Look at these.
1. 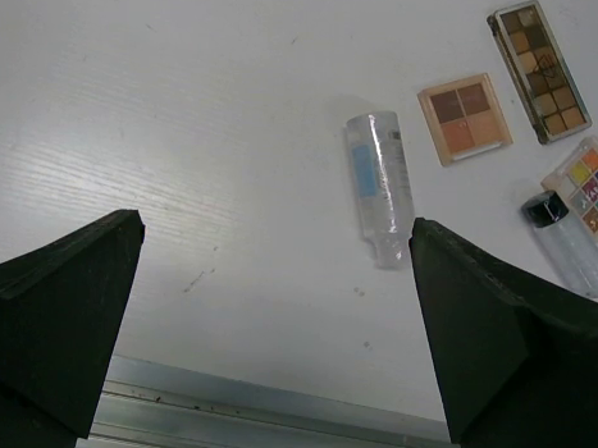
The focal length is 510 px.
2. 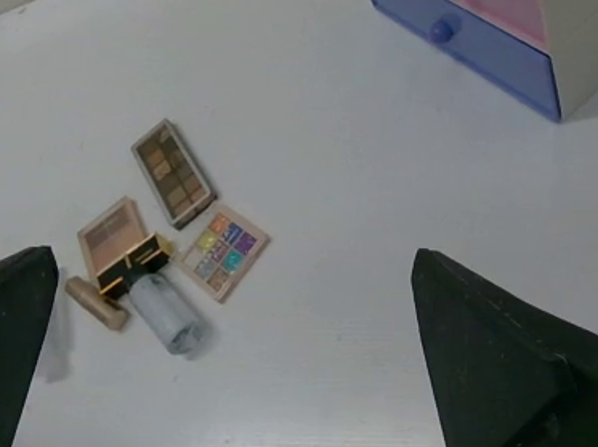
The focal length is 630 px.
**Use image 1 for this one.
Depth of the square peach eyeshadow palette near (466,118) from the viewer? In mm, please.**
433

